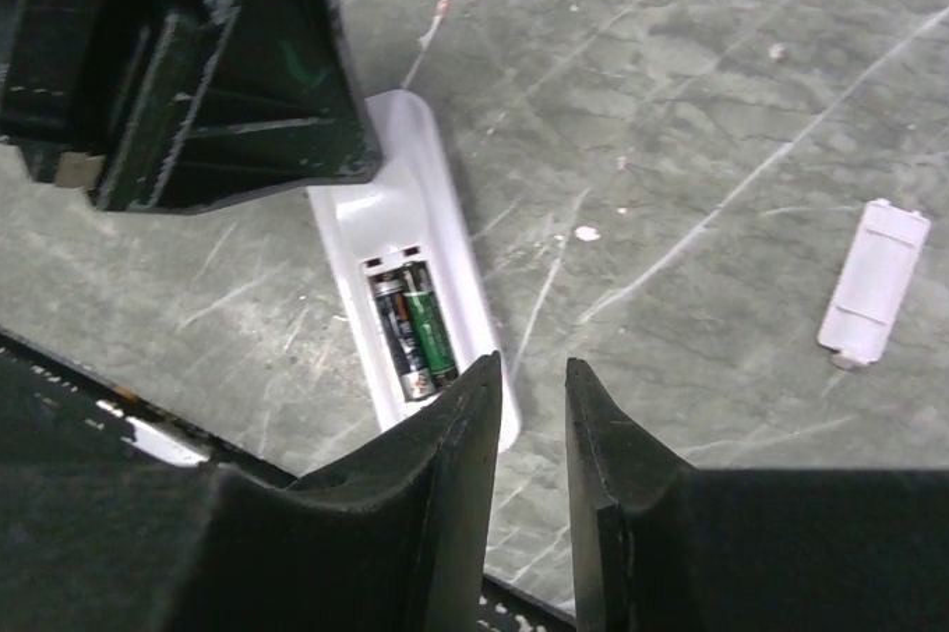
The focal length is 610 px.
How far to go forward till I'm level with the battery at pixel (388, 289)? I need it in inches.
2.1 in

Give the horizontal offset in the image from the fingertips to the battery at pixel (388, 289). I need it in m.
0.051 m to the left

